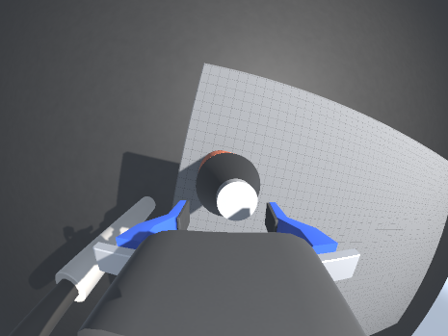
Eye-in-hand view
<question>To get my fingers lined up with the bottle, which way and how far do I move sideways?</question>
<answer>Right by 0.003 meters.</answer>
<question>Compute the distance along the gripper's forward axis from the finger tips to the bottle.</question>
<answer>Approx. 0.015 meters.</answer>
